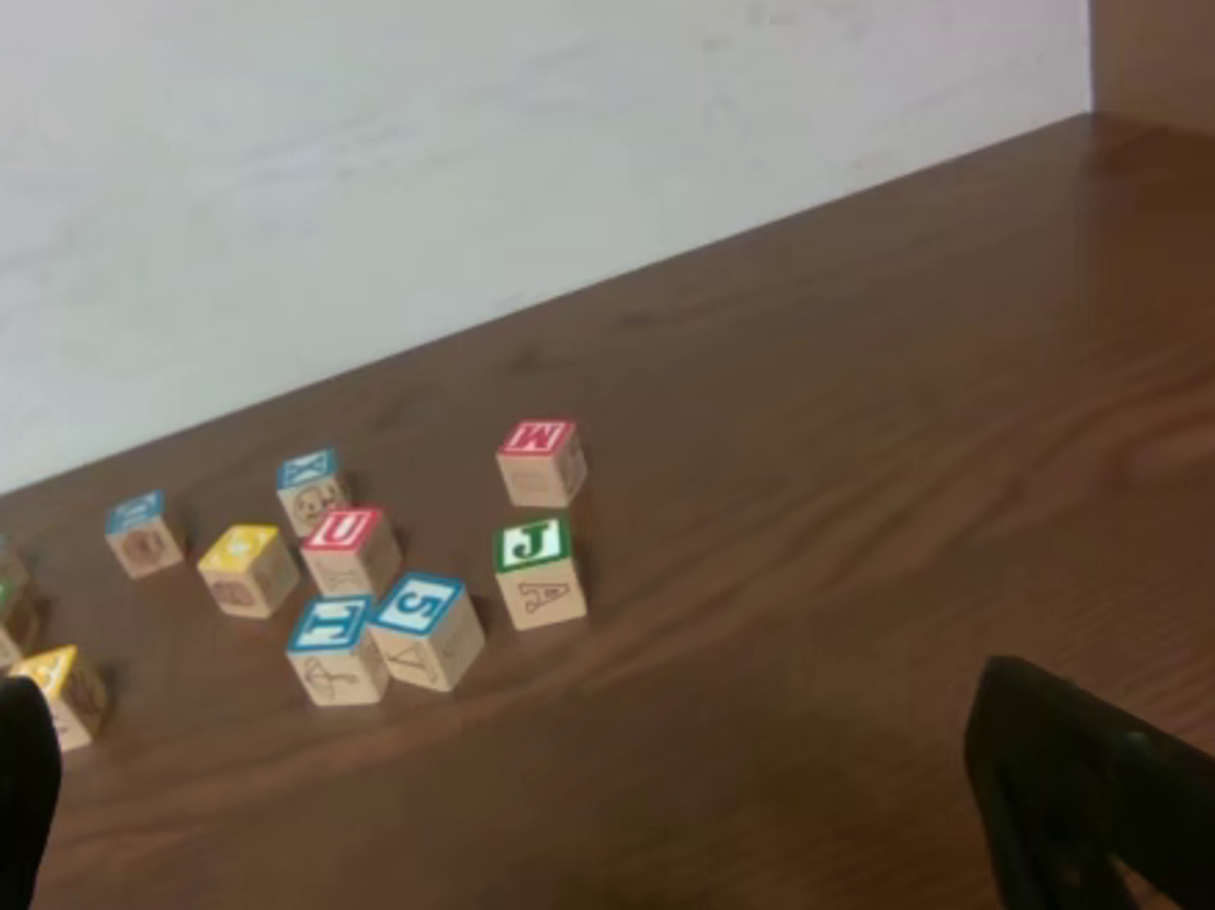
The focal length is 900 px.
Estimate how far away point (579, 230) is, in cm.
62.0
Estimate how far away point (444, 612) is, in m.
0.335
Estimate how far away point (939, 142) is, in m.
0.642
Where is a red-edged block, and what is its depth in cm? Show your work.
Pixel: (352, 546)
Edge pixels: (303, 553), (397, 553)
Span in the image = 397 − 303 = 94 px
Actual span ≈ 4.2 cm
Distance from the camera = focal length × actual span ÷ span in the image = 900 × 4.2 ÷ 94 = 40.2 cm
